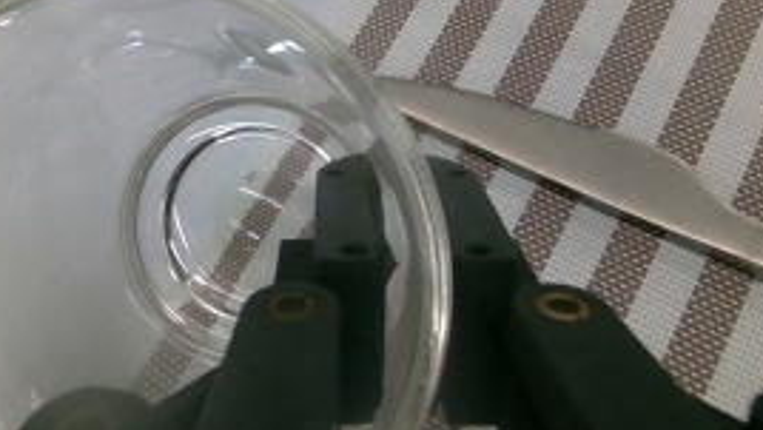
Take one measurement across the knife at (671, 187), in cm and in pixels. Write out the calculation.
True size ≈ 1.9 cm
Edges: (654, 225), (683, 163)
Apparent size = √((683 − 654)² + (225 − 163)²) = 68 px
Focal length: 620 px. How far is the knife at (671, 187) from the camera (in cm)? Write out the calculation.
Depth = focal length × true size ÷ apparent size = 620 × 1.9 ÷ 68 = 17.3 cm
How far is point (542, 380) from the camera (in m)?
0.064
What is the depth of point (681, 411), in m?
0.054
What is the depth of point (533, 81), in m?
0.178
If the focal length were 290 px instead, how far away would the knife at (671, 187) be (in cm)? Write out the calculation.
Depth = focal length × true size ÷ apparent size = 290 × 1.9 ÷ 68 = 8.1 cm
